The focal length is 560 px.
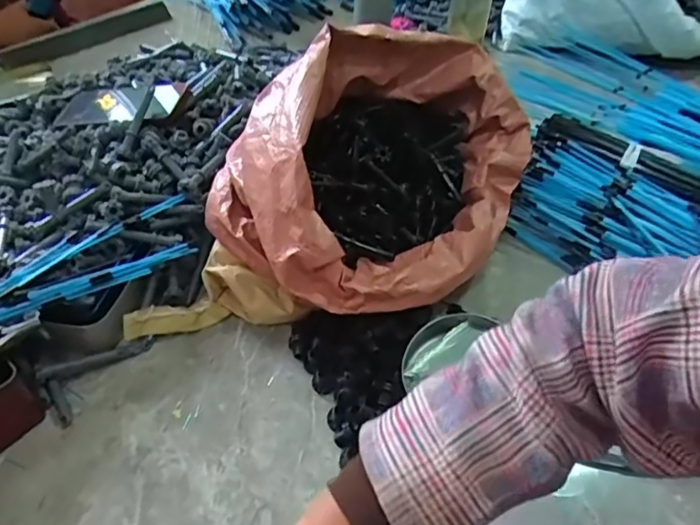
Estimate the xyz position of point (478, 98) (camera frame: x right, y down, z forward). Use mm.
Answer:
(153, -195, 671)

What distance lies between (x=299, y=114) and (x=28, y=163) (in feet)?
1.235

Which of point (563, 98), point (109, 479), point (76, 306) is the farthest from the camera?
point (563, 98)

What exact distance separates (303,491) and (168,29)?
0.875m

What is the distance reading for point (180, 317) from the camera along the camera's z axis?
587mm

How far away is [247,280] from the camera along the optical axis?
0.588 meters

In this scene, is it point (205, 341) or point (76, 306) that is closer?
point (76, 306)

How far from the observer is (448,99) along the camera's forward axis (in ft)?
2.220

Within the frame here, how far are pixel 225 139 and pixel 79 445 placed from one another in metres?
0.362

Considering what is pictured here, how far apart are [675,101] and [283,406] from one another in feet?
2.575

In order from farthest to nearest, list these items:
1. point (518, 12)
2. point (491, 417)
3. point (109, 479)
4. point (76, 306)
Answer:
point (518, 12)
point (76, 306)
point (109, 479)
point (491, 417)

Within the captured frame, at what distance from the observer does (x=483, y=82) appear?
660 mm

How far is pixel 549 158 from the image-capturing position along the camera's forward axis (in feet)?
2.454

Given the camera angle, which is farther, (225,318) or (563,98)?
(563,98)

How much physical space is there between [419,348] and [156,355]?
27.4 cm

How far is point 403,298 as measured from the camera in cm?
55.6

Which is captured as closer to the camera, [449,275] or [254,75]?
[449,275]

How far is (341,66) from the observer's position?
622 mm

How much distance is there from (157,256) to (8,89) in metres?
0.526

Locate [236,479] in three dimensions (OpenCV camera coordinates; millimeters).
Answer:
(-99, 189, 494)

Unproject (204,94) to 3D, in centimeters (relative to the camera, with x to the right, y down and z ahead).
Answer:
(-18.8, -21.8, 73.1)

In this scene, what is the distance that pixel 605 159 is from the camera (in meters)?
0.760

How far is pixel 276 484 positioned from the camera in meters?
0.488
